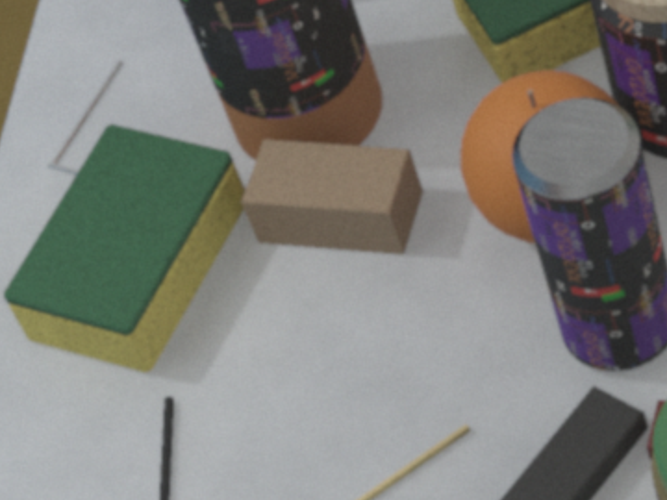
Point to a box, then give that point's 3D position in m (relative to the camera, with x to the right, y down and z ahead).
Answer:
(332, 197), at (0.000, -0.024, 1.222)

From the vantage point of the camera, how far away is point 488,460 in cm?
115.5

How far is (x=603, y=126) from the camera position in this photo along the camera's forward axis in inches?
42.46

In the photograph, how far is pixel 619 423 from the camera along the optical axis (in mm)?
1133

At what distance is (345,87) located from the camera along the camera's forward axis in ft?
4.107

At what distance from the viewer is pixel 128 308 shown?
120.6cm

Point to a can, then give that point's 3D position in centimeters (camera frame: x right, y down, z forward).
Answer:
(597,232), at (10.9, -0.7, 108.3)

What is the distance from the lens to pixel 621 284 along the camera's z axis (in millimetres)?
1113
